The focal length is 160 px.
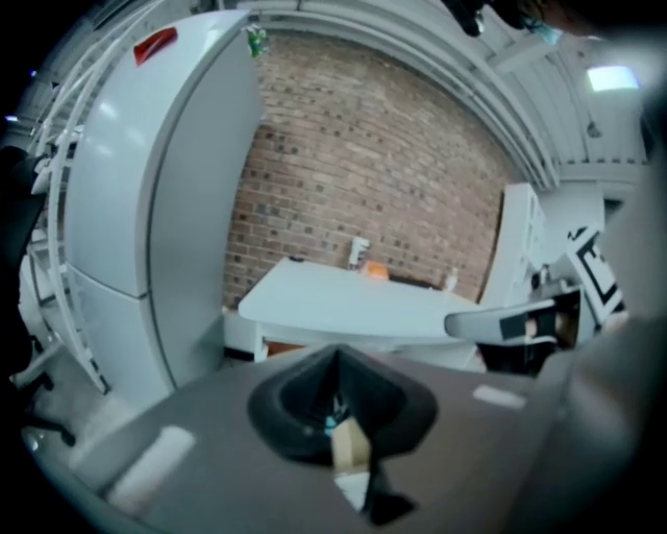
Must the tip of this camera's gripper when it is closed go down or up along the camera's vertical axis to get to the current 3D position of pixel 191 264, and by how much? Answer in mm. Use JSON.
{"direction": "up", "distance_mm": 64}

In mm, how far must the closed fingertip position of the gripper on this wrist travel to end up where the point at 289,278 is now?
402

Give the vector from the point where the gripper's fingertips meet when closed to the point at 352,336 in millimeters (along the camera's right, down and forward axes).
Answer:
(38, 111, 246)

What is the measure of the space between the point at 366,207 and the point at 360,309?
655 millimetres

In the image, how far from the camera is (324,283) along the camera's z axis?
1.768 ft

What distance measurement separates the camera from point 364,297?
0.485 metres

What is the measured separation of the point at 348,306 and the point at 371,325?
0.091 metres

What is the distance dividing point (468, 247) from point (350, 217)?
1049 mm

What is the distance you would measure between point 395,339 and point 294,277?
356 mm

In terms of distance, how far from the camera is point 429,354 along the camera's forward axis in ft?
2.151

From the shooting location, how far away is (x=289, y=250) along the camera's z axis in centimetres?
82.5

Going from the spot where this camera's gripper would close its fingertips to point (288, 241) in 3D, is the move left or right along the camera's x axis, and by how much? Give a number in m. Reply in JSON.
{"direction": "left", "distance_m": 0.251}

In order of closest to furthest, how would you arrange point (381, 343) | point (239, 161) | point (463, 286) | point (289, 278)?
point (381, 343) < point (289, 278) < point (239, 161) < point (463, 286)

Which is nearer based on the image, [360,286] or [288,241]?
[360,286]

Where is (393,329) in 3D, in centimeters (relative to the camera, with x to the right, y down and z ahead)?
(12.9, 13.4, 31.6)

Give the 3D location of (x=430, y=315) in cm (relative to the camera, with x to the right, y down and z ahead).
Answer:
(31.7, 15.7, 45.4)

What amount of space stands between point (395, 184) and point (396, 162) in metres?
0.144

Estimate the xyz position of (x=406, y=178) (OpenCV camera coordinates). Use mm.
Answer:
(456, -551, 852)

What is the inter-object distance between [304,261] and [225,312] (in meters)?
0.570

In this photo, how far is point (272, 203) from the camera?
2.486 feet

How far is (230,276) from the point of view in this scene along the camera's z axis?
31.30 inches

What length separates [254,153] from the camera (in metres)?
0.678

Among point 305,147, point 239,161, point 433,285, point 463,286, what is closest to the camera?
point 239,161

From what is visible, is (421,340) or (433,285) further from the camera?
(433,285)

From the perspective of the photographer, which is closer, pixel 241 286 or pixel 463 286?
pixel 241 286

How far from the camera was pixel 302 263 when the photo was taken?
77.4cm

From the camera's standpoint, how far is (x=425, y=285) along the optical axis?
0.931m
